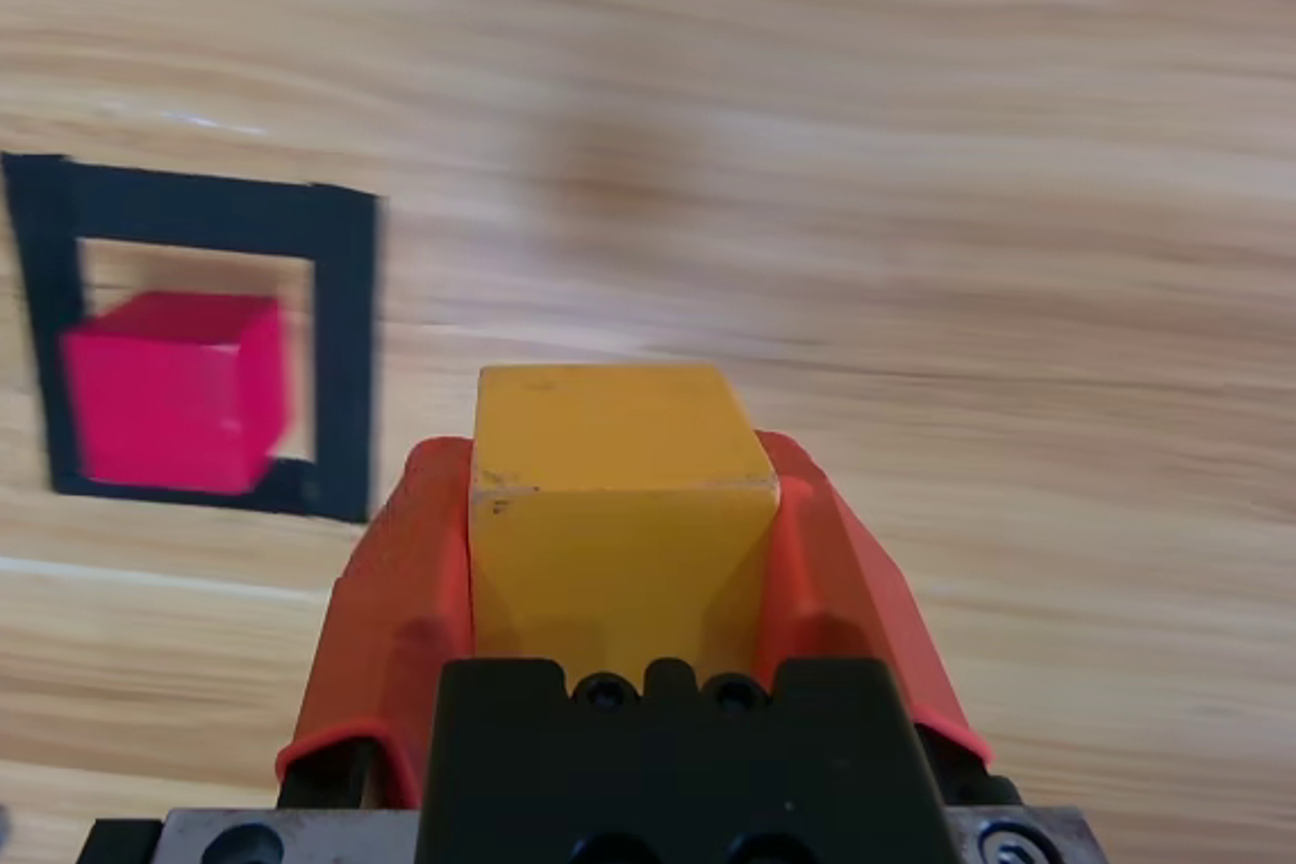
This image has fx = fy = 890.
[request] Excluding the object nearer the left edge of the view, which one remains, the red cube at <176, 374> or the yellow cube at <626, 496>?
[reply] the yellow cube
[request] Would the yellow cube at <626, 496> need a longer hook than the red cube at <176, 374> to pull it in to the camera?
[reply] no
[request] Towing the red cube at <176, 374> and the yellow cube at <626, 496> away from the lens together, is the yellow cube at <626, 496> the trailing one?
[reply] yes
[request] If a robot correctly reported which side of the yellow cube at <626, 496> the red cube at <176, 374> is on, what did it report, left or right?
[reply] left
